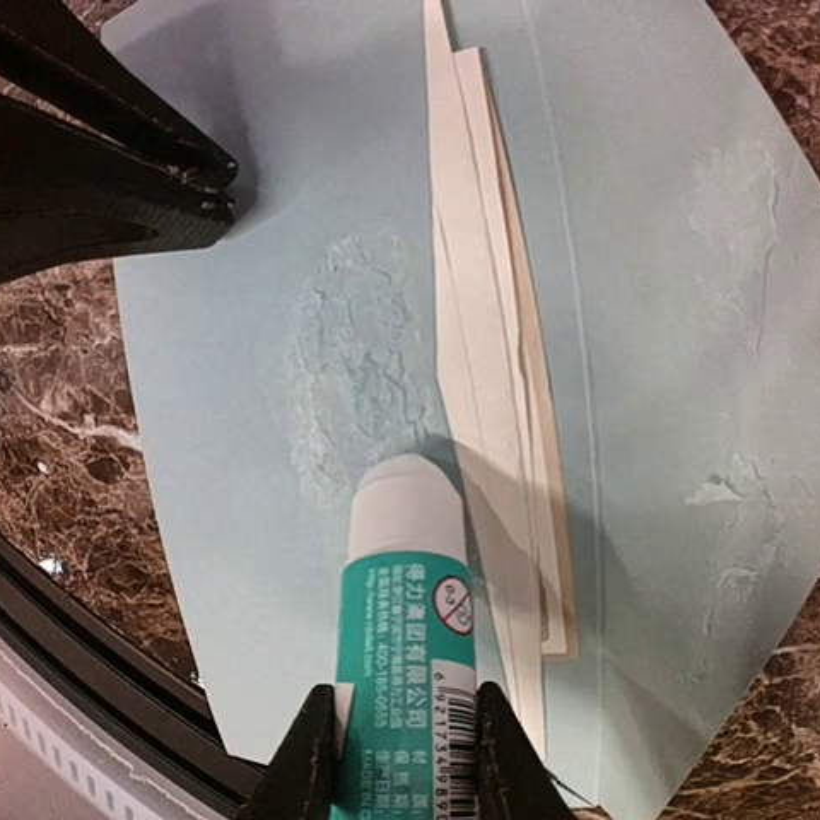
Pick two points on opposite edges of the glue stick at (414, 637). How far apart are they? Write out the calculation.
Real size ≈ 2.1 cm
Edges: (339, 637), (474, 637)
Size in the image = 474 − 339 = 135 px
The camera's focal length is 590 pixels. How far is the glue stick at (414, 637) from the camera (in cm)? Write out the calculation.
Distance = focal length × real size / size in the image = 590 × 2.1 / 135 = 9.2 cm
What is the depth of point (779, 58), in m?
0.078
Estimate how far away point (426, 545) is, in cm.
9.4
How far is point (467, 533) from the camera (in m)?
0.116
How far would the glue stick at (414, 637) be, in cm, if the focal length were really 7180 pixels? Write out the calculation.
Distance = focal length × real size / size in the image = 7180 × 2.1 / 135 = 111.7 cm
